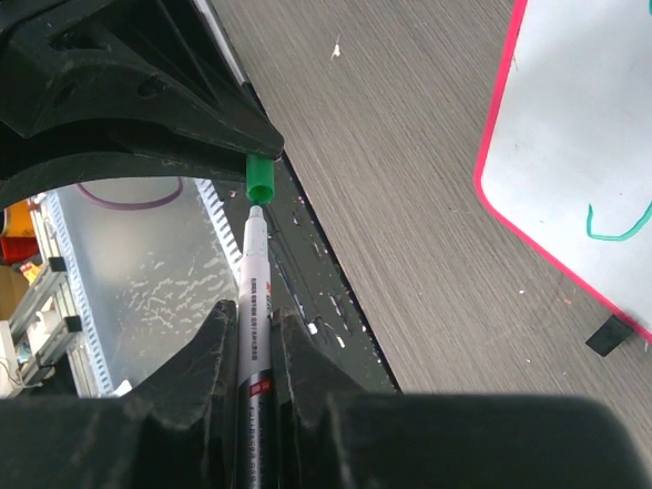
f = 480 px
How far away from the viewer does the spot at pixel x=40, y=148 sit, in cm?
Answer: Approximately 12.7 cm.
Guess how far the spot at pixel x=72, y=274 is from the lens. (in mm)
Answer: Approximately 791 mm.
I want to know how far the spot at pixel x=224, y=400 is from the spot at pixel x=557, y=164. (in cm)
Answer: Approximately 25.1 cm.
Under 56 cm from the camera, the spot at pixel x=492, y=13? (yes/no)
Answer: Yes.
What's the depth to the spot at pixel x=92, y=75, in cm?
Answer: Approximately 11.0 cm.
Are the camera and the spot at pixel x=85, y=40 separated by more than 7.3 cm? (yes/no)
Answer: Yes.
